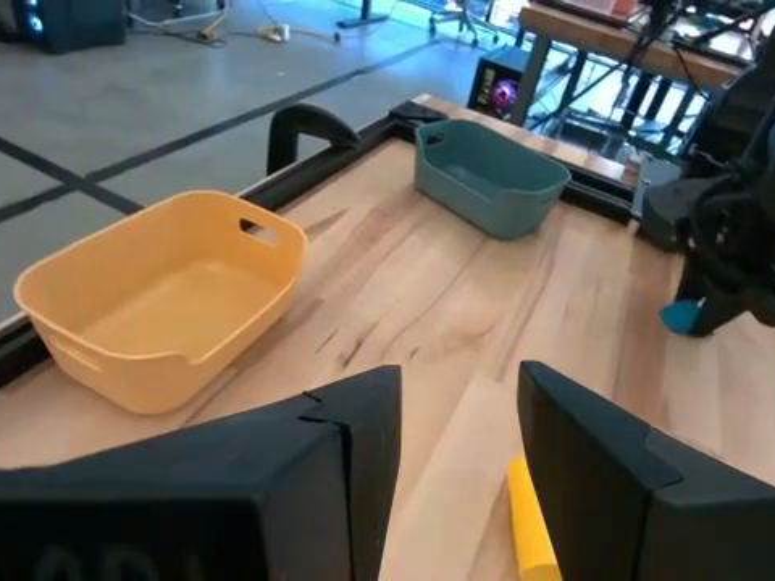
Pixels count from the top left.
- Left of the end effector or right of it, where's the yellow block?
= right
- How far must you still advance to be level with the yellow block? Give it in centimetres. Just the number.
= 9.6
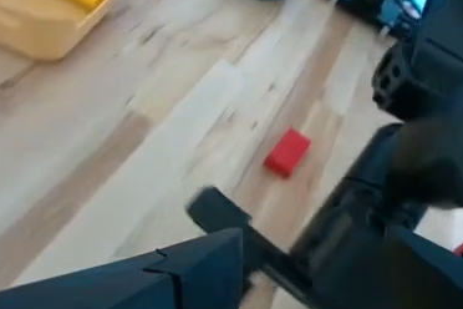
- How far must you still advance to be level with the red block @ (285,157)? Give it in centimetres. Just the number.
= 31.2
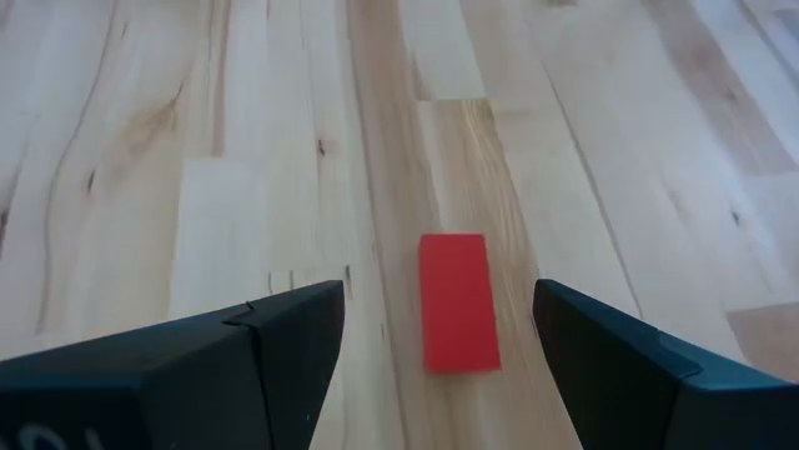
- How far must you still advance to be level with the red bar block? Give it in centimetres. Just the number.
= 5.3
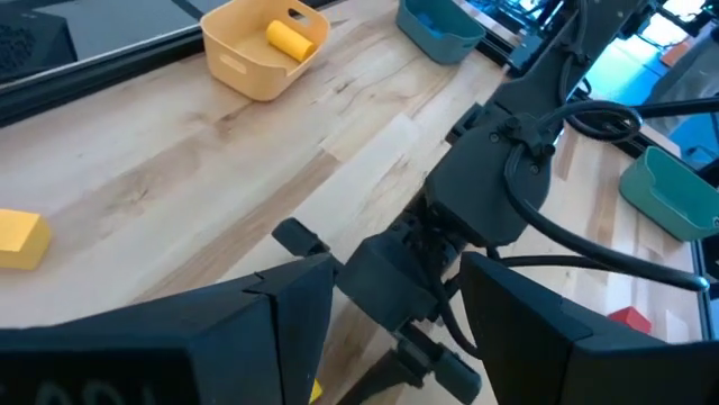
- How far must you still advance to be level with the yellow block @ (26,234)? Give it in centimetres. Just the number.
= 12.1
